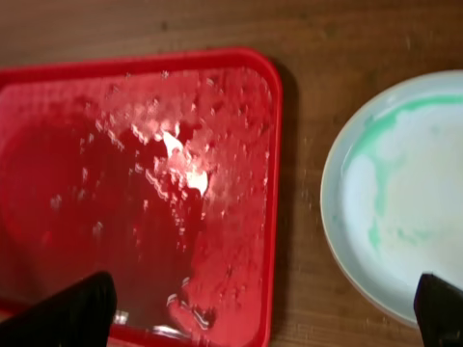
Query: Estimate how far the pale turquoise plate at (461, 193) sits to the left or right of the gripper tips. In mm, please. Use signs: + is left.
Result: -149
Query: How much farther forward along the gripper's pointing direction is the red tray at (124, 183) than the fingertips? In mm, please.
Result: 227
Query: Where along the depth axis is the pale turquoise plate at (461, 193), counting from the camera? In mm, please.
Result: 237
